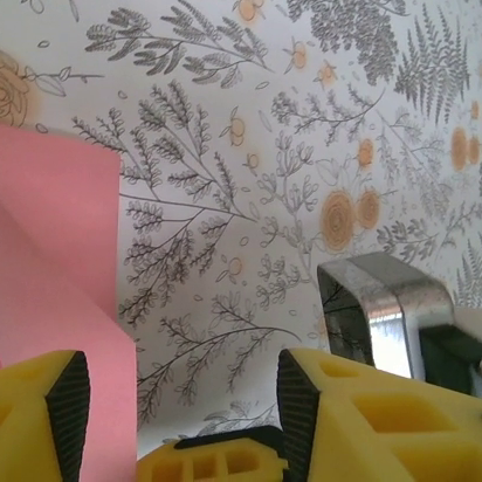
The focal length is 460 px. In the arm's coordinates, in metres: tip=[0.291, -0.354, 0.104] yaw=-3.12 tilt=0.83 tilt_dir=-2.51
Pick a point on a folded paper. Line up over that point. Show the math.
Folded paper: at (20, 225)
Spot straight below the gripper: (21, 302)
Gap right in the picture ~ 0.002 m
Gap up in the picture ~ 0.027 m
Picture right, in the arm's axes = (cos(yaw), sin(yaw)) = (cos(-3.12), sin(-3.12)) = (-1.000, -0.022)
Picture up, in the arm's axes = (-sin(yaw), cos(yaw)) = (0.022, -1.000)
Move = gap right * picture right + gap up * picture up = 0.002 * (-1.000, -0.022) + 0.027 * (0.022, -1.000) = (-0.001, -0.027) m
New position = tip + move = (0.291, -0.354) + (-0.001, -0.027) = (0.290, -0.381) m
Length of the move = sqrt((-0.001)**2 + (-0.027)**2) = 0.027 m
Lined up to begin with (within 0.02 m)? 0.027 >= 0.02, so no
